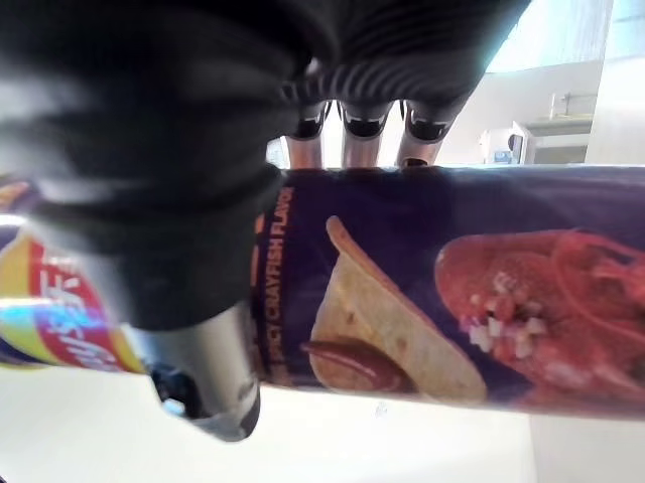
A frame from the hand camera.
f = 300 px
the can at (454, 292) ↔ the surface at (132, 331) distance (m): 0.07
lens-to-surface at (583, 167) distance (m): 0.08
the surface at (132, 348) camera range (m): 0.09
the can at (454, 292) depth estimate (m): 0.07
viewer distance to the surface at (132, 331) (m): 0.06
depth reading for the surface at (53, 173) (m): 0.05
